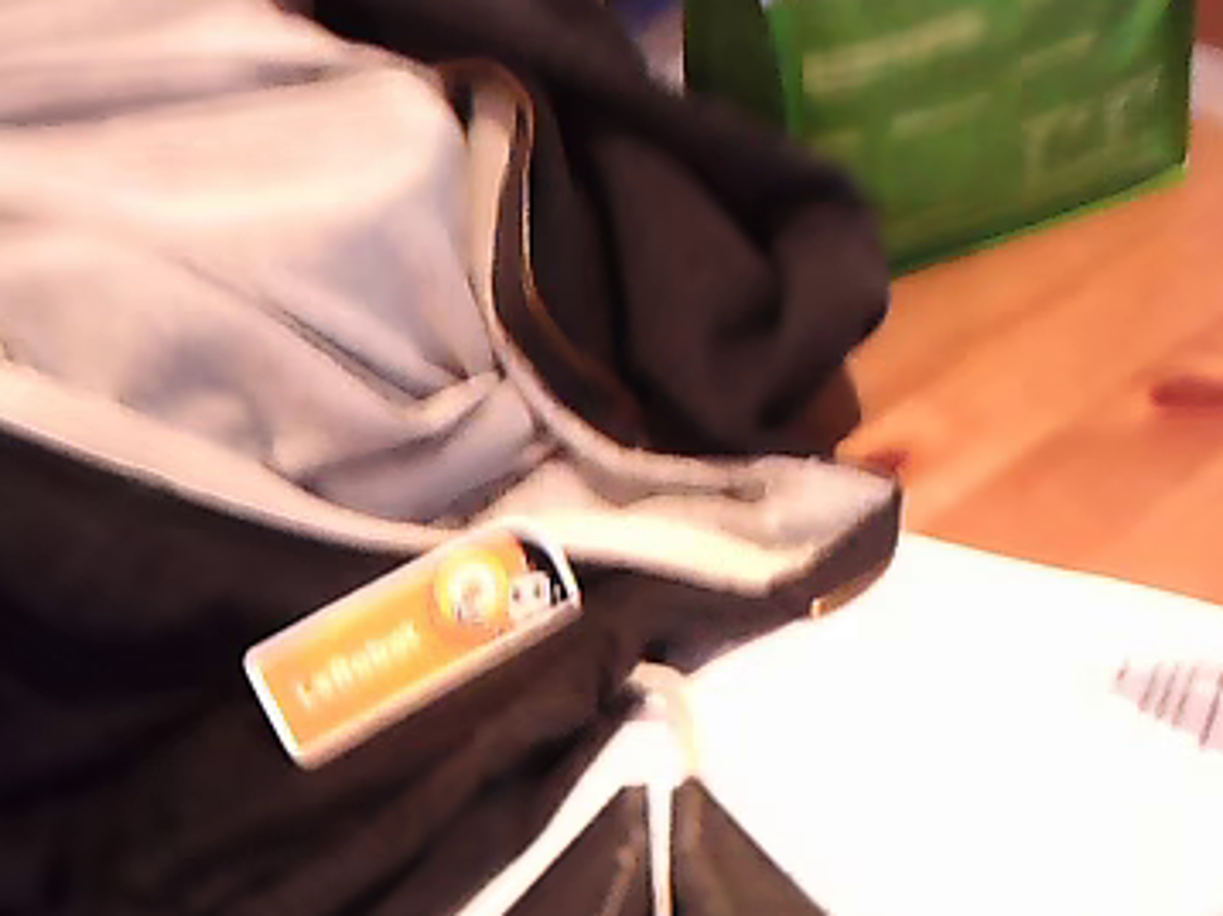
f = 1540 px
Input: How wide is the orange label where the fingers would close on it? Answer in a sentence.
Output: Side to side, the width of the orange label is about 3.9cm.
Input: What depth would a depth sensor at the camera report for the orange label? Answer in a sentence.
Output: The camera depth at the orange label is 46.1cm.
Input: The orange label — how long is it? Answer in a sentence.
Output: The length of the orange label is about 10.1cm.
